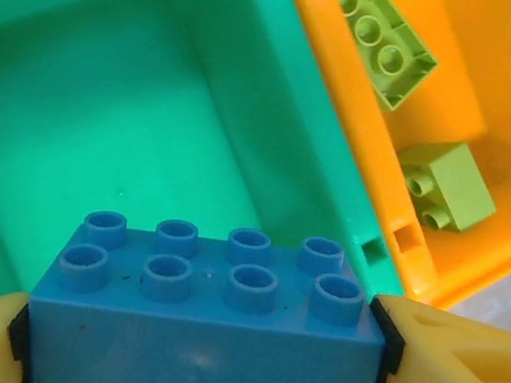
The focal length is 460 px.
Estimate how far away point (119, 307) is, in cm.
7.8
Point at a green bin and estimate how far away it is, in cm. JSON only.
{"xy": [66, 135], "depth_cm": 18.4}
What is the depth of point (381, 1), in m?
0.194
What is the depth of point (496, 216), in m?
0.186
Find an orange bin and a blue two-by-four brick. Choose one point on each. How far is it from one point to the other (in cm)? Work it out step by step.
Orange bin: at (490, 41), depth ≈ 20.0 cm
Blue two-by-four brick: at (201, 317), depth ≈ 7.7 cm
Offset in the image plane ≈ 14.8 cm
Depth offset = 20.0 - 7.7 = 12.3 cm
Distance = sqrt(offset in the image plane^2 + depth offset^2) = sqrt(14.8^2 + 12.3^2) = 19.2 cm
